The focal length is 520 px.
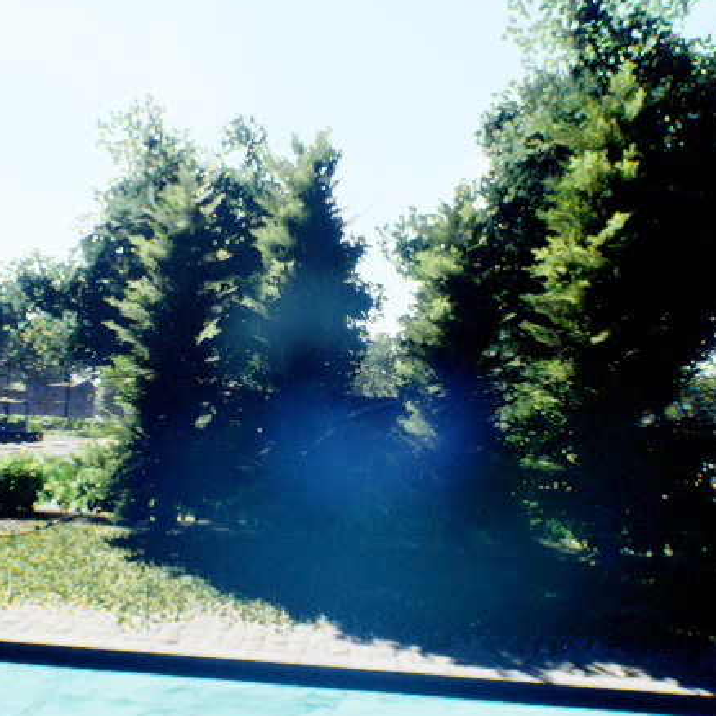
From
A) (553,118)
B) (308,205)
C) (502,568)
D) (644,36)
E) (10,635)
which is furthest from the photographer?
(644,36)

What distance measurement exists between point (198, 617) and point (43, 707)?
112 inches

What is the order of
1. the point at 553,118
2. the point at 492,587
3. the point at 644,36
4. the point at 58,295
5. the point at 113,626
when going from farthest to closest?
the point at 58,295 > the point at 644,36 > the point at 553,118 > the point at 492,587 > the point at 113,626

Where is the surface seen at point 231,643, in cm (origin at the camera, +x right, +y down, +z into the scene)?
(-227, 510, 907)

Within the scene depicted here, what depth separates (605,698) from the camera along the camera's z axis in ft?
28.2

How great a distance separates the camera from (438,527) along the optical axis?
15.9m

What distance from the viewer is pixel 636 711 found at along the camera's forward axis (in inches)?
338

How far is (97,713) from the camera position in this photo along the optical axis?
8.33 metres

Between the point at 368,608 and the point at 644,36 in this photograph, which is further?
the point at 644,36

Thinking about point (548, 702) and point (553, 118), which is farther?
point (553, 118)

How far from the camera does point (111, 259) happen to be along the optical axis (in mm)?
30697

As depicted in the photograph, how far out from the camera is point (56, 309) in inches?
1228

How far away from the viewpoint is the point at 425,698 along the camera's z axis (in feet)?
27.9

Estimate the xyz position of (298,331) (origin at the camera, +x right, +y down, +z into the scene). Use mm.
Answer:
(-2002, -868, 17210)

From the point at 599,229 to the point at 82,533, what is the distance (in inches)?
776

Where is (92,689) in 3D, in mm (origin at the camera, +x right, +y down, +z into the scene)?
(-4464, 5557, 8389)

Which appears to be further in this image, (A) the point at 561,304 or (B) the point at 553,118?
(B) the point at 553,118

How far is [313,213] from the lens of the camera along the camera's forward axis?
675 inches

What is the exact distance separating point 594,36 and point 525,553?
77.1 ft

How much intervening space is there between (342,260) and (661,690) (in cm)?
1387

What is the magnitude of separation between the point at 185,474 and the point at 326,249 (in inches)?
354

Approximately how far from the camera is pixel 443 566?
15152mm

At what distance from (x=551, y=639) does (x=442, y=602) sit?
8.27 feet
